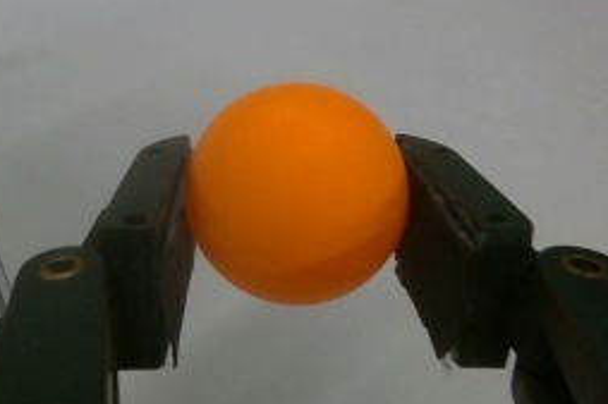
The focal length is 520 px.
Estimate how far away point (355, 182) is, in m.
0.079
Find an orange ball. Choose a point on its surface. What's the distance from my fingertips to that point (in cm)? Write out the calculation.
Where the fingertips would meet: pixel (286, 180), depth ≈ 11.4 cm
Orange ball: pixel (300, 192), depth ≈ 7.7 cm
Ahead = object depth - fingertip depth = 7.7 - 11.4 = -3.7 cm
Right of the fingertips ≈ -0.1 cm
Down from the fingertips ≈ -0.1 cm
Distance = sqrt(ahead^2 + right^2 + down^2) = sqrt((-3.7)^2 + (-0.1)^2 + (-0.1)^2) = 3.7 cm
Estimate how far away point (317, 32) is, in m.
0.279
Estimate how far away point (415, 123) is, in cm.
26.2
